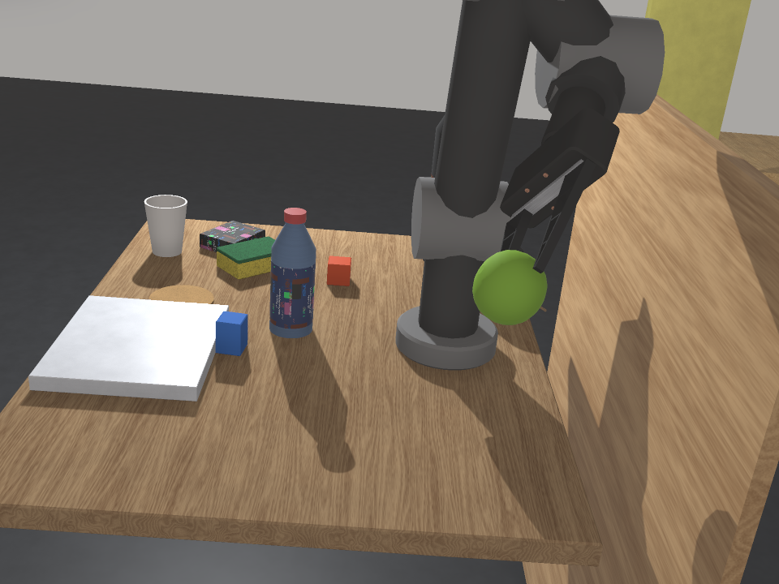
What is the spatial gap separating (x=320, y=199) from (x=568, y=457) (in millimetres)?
3070

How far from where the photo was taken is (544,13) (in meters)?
0.936

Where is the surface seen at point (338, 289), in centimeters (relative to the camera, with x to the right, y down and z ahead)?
(-8.1, -0.5, 139.6)

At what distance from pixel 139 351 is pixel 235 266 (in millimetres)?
304

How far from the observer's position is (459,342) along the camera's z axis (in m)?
1.182

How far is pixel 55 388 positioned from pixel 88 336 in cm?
11.0

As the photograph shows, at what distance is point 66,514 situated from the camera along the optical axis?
0.868 m

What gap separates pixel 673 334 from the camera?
107.1 centimetres

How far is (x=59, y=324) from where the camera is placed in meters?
2.695

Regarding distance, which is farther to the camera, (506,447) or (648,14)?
(648,14)

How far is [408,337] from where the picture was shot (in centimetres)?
119.1

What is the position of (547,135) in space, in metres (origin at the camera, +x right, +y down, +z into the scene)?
(0.168, -0.167, 0.935)

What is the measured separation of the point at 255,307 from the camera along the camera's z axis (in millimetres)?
1313

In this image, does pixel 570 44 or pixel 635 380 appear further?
pixel 635 380

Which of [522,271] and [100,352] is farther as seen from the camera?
[100,352]

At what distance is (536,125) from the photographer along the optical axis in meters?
5.702

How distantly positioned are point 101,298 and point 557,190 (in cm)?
69.0

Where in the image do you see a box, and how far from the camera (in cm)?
(131, 349), 112.3 cm

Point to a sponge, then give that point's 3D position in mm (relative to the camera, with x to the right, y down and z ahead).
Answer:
(246, 257), at (-228, -55, 1397)
